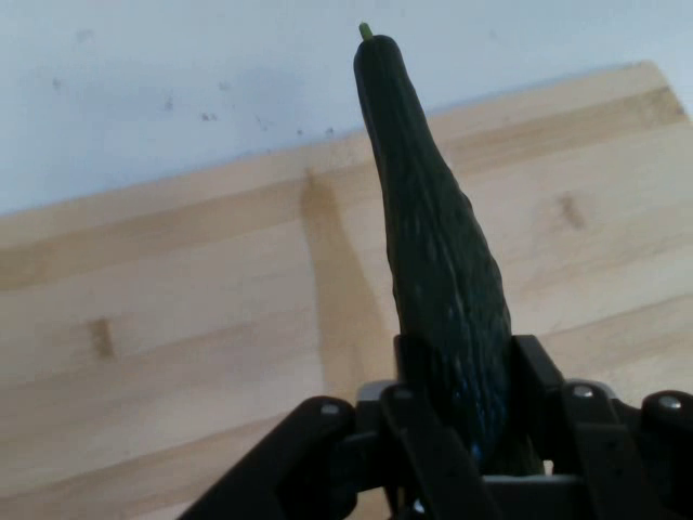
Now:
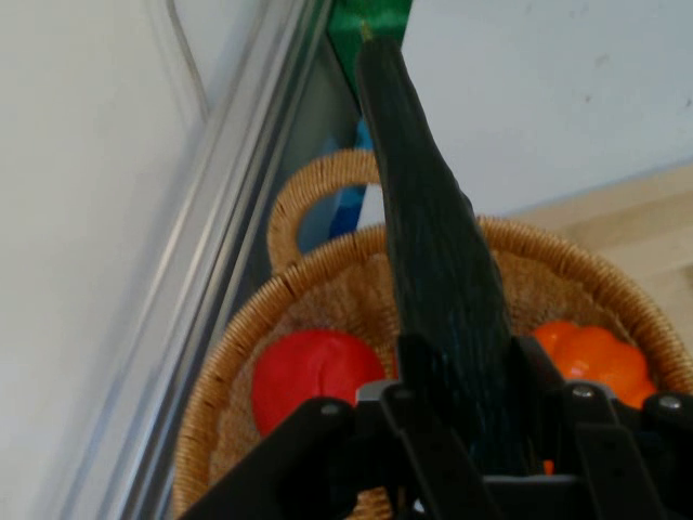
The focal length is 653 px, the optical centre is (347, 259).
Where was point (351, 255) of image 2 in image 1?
out of view
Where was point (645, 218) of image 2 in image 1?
[66, 253]
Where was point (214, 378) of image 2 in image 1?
out of view
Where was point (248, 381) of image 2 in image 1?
out of view
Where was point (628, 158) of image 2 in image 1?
[84, 170]
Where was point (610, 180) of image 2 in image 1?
[56, 196]
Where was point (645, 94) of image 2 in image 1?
[125, 91]
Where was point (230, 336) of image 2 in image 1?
out of view
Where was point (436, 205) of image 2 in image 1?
moved
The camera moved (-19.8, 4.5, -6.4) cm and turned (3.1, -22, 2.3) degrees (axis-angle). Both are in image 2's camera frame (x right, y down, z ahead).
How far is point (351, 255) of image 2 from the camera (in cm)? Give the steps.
Match in image 1: out of view, so can't triangulate
Depth by eye ≈ 42.9 cm
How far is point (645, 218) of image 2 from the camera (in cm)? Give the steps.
Match in image 1: (66, 253)
Lens distortion: small
With the camera's turn undone = (66, 253) rotated by (-3.1, 22, -2.3) degrees = (333, 293)
Parallax in x = 333 - 645 = -312 px
Pixels from centre = 333 - 347 = -14 px
Depth = (focal length × move right - pixels from centre × move ahead) / parallax = (653 × (-19.8) - (-14) × (-6.4)) / (-312) = (-12929.4 - 89.6) / (-312) = -13019 / (-312) = 41.7 cm
